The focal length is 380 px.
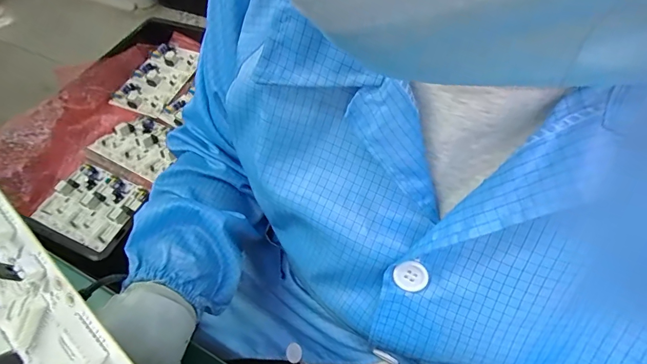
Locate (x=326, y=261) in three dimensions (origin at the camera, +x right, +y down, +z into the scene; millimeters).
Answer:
(2, 54, 261)

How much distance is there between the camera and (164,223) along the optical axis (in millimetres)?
339

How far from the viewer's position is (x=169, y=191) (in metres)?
0.372

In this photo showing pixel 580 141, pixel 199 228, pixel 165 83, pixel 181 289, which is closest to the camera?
pixel 580 141

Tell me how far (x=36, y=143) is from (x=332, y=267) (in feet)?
2.788

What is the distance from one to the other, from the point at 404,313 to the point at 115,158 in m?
0.767

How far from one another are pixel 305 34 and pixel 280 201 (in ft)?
0.342

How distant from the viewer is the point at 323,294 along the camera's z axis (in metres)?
0.279

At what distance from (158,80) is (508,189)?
3.132 ft

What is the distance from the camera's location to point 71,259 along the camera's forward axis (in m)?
0.576

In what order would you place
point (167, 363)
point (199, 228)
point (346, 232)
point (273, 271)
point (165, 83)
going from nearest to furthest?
point (346, 232)
point (167, 363)
point (199, 228)
point (273, 271)
point (165, 83)

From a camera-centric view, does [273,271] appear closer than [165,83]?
Yes

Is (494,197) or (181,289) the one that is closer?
(494,197)

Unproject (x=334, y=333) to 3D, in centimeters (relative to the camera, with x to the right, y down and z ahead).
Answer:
(1.0, 14.4, 36.5)

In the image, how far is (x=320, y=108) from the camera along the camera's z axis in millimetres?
239

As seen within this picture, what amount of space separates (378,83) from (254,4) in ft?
0.331

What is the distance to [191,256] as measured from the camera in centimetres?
32.9

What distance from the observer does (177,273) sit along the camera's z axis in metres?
0.319

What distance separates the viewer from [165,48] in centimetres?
100.7

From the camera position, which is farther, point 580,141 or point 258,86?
point 258,86

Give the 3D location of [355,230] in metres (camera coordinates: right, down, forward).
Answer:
(0.020, 0.030, 0.239)

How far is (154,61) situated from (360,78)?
0.937 metres

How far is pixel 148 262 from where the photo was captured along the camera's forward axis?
31.9 cm
